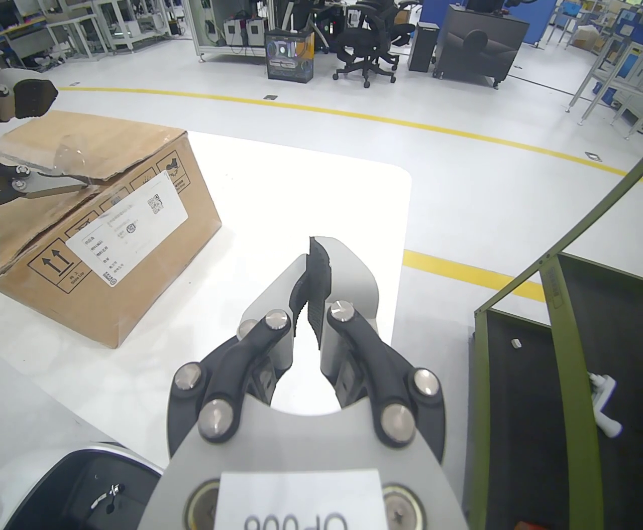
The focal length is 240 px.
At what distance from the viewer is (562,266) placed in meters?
0.560

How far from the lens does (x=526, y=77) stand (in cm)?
299.0

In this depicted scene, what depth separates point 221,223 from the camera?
0.420m

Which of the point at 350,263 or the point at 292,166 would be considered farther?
the point at 292,166

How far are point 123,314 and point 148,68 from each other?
13.373ft

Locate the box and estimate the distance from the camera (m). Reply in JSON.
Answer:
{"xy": [99, 136], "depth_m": 0.288}

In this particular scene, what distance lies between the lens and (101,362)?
289mm

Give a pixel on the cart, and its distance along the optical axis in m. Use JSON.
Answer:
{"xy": [527, 377], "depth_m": 0.732}

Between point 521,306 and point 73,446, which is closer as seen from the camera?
point 73,446

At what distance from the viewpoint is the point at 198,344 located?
30.4 centimetres

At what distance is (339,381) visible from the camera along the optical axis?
0.305ft

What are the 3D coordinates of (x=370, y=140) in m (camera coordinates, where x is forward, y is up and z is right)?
(1.834, 0.909, 0.462)

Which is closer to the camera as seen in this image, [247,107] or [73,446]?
[73,446]

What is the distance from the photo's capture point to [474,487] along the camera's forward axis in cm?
57.8

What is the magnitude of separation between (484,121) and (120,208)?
2.839m

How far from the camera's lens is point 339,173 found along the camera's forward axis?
517mm

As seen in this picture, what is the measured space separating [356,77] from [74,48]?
4450 millimetres

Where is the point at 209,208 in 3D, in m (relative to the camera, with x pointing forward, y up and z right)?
(0.381, 0.078, -0.161)

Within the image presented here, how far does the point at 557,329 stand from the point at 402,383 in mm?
695
